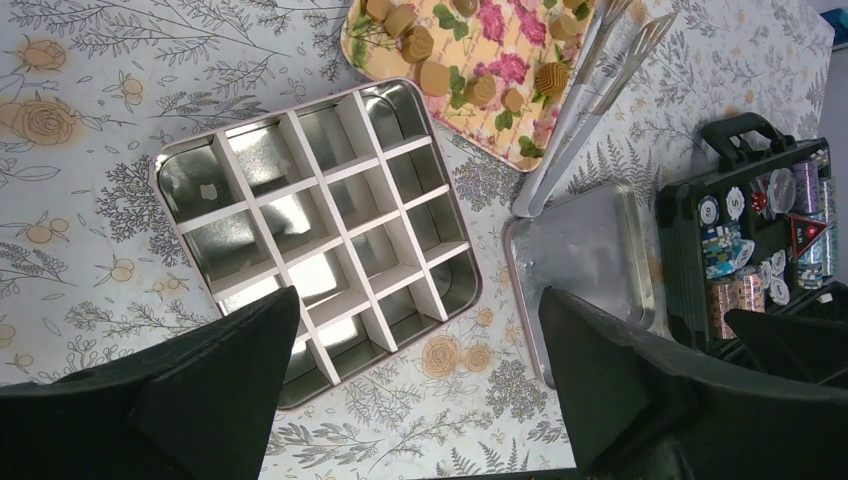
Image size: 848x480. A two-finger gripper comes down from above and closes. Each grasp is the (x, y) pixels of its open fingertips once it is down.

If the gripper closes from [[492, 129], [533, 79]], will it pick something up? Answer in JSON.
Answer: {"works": false, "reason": "misses"}

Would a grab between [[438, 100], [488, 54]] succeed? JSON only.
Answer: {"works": false, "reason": "slips"}

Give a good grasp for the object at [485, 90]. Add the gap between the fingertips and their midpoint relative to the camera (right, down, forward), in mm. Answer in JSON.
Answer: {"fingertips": [[467, 66], [486, 116]], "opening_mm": 47, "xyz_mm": [46, -138, 387]}

